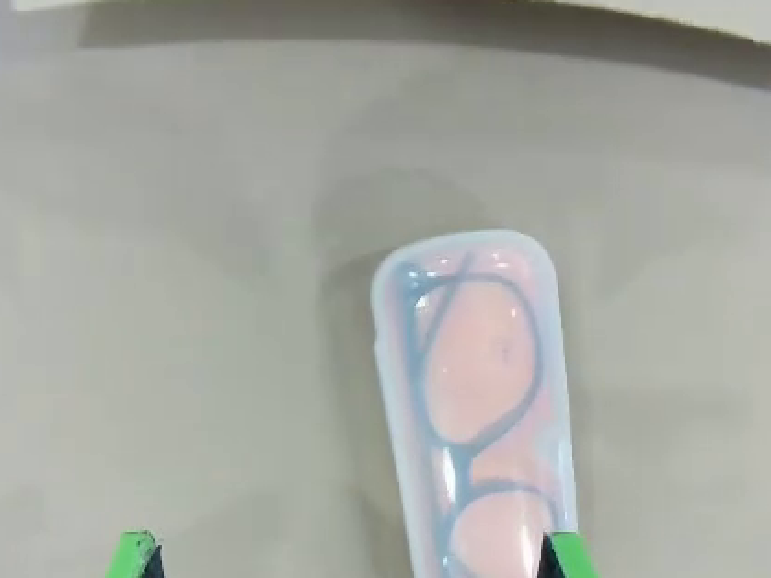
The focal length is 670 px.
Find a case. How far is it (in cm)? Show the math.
Pixel: (471, 444)
Opposite edges: (394, 460), (572, 442)
Size in the image = √((572 - 394)² + (460 - 442)²) = 179 px
Physical size ≈ 6.9 cm
Depth = focal length × physical size / size in the image = 670 × 6.9 / 179 = 25.8 cm
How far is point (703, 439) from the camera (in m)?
0.257
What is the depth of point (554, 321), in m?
0.239
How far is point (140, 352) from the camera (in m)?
0.228
